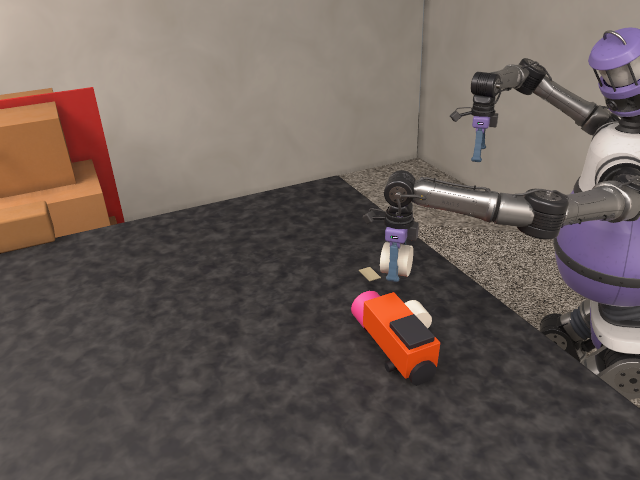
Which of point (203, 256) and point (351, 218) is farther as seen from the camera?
point (351, 218)

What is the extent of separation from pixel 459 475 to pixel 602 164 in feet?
3.039

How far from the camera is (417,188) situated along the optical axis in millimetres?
1290

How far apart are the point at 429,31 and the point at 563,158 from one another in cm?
148.4

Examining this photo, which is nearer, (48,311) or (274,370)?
(274,370)

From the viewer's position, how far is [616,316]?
71.36 inches

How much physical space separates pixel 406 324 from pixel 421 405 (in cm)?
18.7

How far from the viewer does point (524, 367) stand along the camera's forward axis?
140.6cm

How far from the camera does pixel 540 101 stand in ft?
11.034

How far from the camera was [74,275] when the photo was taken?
1.858m

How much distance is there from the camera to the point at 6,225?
1963mm

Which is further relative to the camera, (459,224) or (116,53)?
(459,224)

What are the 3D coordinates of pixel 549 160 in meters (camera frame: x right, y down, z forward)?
(1.358, -0.471, 3.409)

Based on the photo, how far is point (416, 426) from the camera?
1.258 m

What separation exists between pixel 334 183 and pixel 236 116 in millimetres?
1728

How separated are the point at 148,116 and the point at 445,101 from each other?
2.088m

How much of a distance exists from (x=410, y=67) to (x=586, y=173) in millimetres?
2854

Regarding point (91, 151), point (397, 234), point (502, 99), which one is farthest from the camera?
point (502, 99)

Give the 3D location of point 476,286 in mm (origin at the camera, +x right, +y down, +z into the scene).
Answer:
(466, 138, 1714)

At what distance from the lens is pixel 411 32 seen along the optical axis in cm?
418.6

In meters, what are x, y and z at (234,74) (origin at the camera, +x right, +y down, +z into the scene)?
(-0.560, -1.084, 3.773)

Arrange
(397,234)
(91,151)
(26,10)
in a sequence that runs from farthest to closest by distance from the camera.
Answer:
(26,10) → (91,151) → (397,234)

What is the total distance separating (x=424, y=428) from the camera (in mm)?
1253
